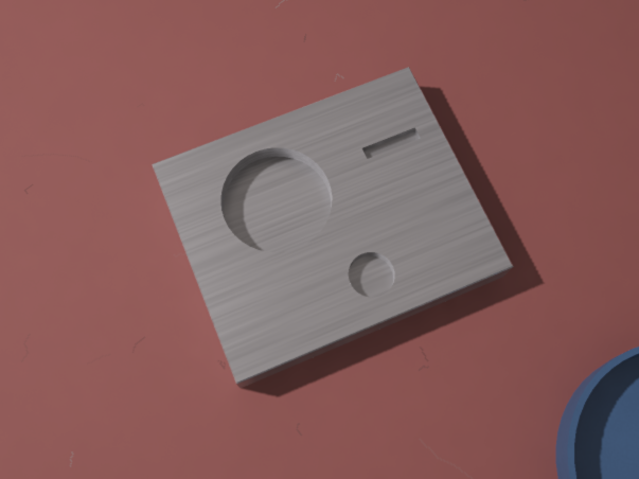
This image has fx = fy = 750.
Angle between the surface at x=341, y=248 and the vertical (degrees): 90°
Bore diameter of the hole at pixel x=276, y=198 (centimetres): 5 cm
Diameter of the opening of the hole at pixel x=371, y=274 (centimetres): 2 cm
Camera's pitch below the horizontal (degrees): 73°
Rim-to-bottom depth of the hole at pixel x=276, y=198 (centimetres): 1 cm
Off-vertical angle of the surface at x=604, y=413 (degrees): 90°
